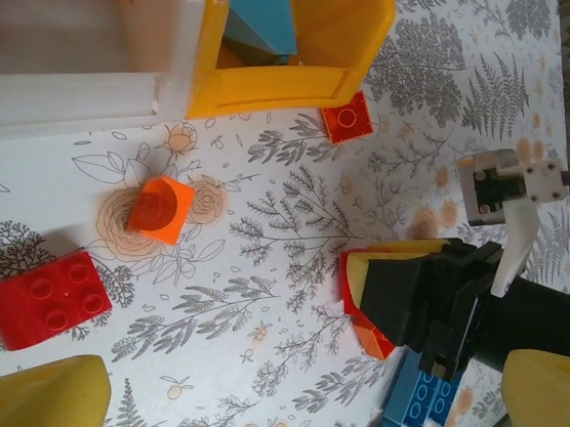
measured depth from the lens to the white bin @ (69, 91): 0.170 meters
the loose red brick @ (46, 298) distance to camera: 0.183 meters
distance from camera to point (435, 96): 0.381 meters
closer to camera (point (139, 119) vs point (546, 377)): Point (546, 377)
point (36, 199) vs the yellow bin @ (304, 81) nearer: Point (36, 199)
